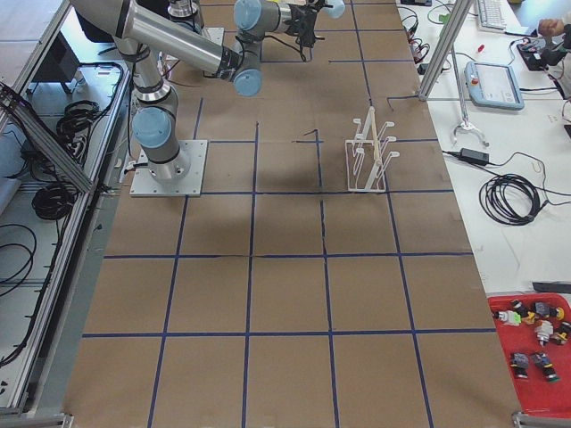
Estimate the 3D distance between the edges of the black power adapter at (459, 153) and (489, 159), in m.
0.12
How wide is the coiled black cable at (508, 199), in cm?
20.6
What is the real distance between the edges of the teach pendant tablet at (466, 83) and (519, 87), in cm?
23.9
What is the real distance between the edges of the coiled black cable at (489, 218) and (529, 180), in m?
0.24
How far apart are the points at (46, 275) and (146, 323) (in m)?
1.11
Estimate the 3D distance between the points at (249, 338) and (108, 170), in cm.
180.0
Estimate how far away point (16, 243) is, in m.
1.80
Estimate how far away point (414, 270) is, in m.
1.03
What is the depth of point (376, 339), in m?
0.93
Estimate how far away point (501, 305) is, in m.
1.04
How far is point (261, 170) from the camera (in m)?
1.23
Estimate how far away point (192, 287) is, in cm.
101.3
